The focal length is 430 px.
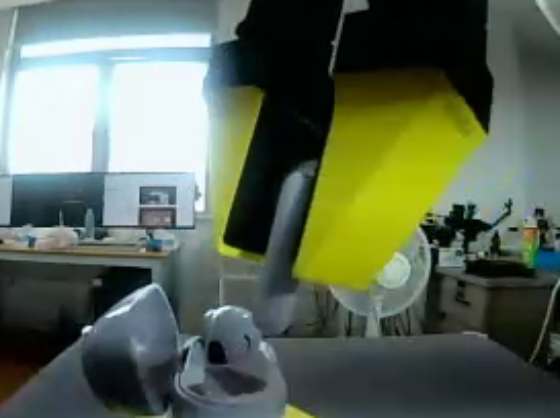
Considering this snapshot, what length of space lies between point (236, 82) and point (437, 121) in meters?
0.04

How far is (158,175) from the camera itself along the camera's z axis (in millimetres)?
2485

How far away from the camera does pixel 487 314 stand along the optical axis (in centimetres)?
140.1

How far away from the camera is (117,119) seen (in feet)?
9.29

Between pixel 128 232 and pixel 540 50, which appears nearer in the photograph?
pixel 128 232

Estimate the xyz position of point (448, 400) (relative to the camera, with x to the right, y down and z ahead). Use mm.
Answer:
(200, 213, 436)

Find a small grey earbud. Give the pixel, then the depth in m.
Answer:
(284, 220), 0.077 m

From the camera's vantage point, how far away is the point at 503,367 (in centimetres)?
53.5

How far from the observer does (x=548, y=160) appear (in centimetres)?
272.6

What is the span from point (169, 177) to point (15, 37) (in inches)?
71.15

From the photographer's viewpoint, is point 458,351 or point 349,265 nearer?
point 349,265

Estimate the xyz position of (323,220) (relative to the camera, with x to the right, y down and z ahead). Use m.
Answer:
(0.007, 0.002, 0.070)

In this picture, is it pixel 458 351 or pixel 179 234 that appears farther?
pixel 179 234

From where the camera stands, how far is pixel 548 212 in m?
2.72

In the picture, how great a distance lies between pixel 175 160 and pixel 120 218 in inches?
25.10

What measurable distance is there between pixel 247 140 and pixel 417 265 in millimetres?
1209

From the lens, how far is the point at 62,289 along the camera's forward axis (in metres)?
2.59

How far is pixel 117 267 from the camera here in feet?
7.05
